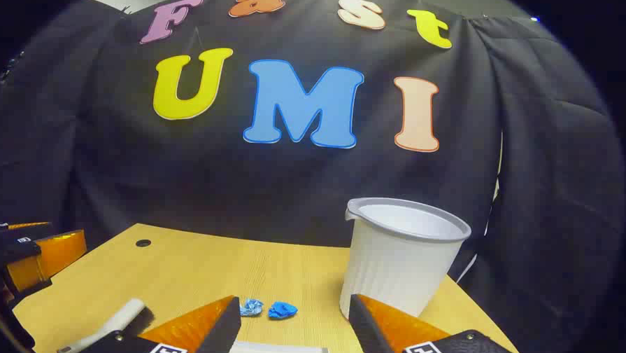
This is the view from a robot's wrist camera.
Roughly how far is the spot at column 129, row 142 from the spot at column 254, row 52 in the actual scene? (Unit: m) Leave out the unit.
0.553
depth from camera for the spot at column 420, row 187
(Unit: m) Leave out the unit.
0.703
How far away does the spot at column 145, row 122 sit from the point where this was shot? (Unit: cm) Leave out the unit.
59.6
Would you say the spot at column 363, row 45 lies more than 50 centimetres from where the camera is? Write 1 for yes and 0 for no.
1
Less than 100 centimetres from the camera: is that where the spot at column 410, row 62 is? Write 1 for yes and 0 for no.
1
